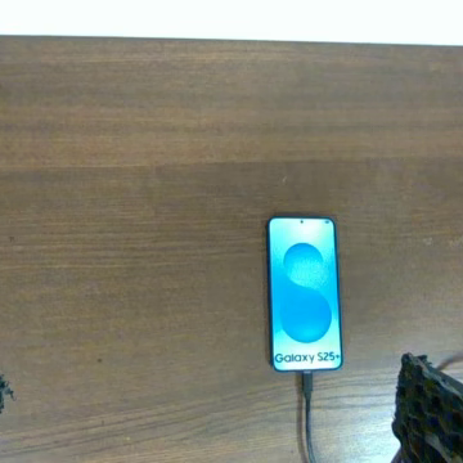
Q1. Question for the scene: gripper goes 15 cm ahead in its facing direction — is the phone still beyond it? True or false?
A1. True

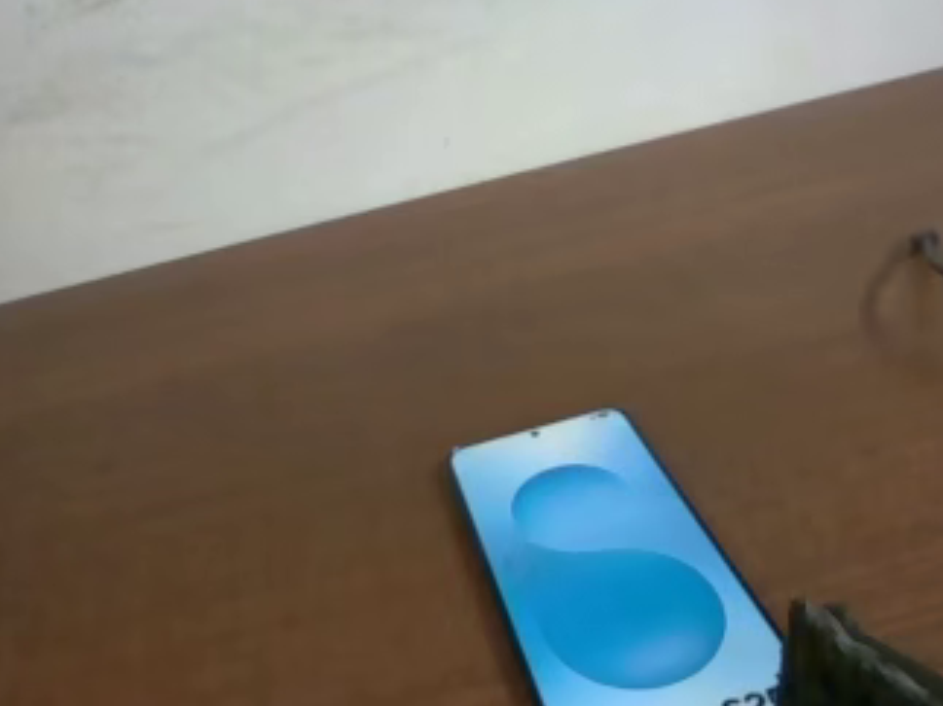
Q2. Question for the scene: gripper goes 8.7 cm ahead in its facing direction — is the phone still beyond it? True or false?
A2. True

